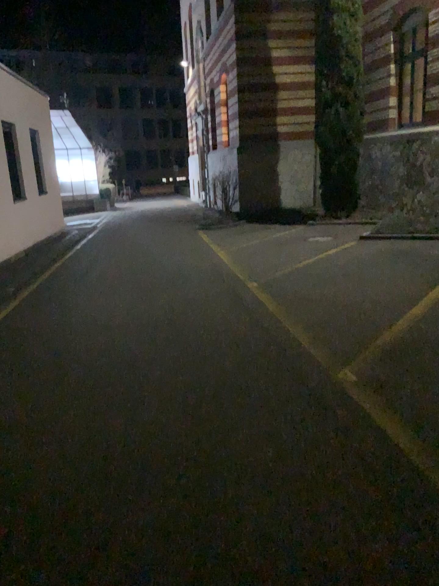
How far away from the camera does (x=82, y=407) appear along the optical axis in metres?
3.48

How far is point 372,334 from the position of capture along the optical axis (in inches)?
175

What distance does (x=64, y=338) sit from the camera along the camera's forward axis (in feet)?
16.2

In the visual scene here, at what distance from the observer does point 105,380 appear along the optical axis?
3.94 metres

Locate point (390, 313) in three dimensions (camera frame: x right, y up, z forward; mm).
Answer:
(1739, -272, 4902)

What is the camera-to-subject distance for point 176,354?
14.4 feet

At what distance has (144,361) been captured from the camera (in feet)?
14.0

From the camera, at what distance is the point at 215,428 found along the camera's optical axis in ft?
9.98

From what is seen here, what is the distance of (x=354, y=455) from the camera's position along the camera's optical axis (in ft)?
8.57

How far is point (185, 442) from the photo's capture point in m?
2.91

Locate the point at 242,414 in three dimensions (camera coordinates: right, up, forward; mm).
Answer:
(156, -835, 3182)

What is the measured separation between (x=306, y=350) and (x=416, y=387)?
3.60 ft

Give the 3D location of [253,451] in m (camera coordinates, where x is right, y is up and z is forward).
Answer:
(0.20, -0.93, 2.75)

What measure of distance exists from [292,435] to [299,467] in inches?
12.8
